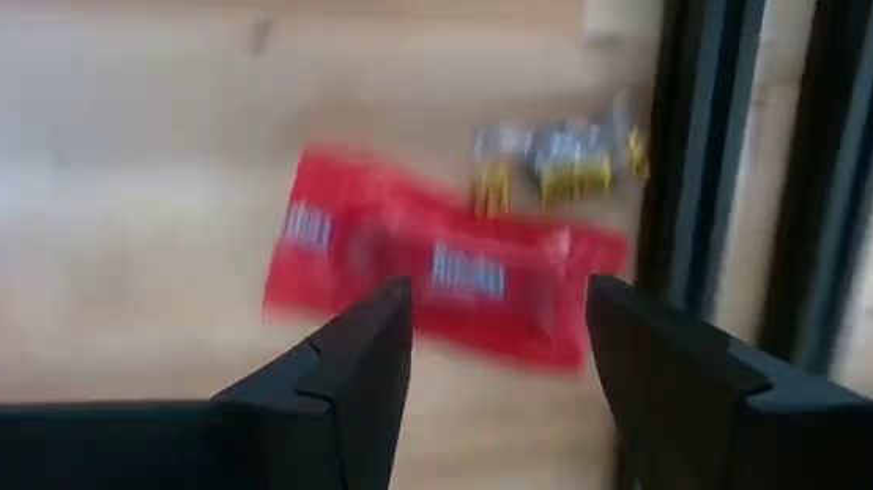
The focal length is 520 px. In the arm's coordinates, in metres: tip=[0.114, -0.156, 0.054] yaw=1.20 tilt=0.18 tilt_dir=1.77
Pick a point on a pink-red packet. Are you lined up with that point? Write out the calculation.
Pink-red packet: pixel (435, 273)
Where the gripper would land: (465, 218)
Gap right in the image ≈ -0.010 m
Gap up in the image ≈ -0.017 m
Image right, in the arm's axes = (cos(yaw), sin(yaw)) = (cos(1.20), sin(1.20)) = (0.362, 0.932)
Image up, in the arm's axes = (-sin(yaw), cos(yaw)) = (-0.932, 0.362)
Move = gap right × image right + gap up × image up = -0.010 × (0.362, 0.932) + (-0.017) × (-0.932, 0.362) = (0.012, -0.015) m
Target = tip + move = (0.114, -0.156) + (0.012, -0.015) = (0.126, -0.171) m
Distance to move = √(0.012² + (-0.015)²) = 0.019 m
Lined up (within 0.02 m)? 0.019 < 0.02, so yes
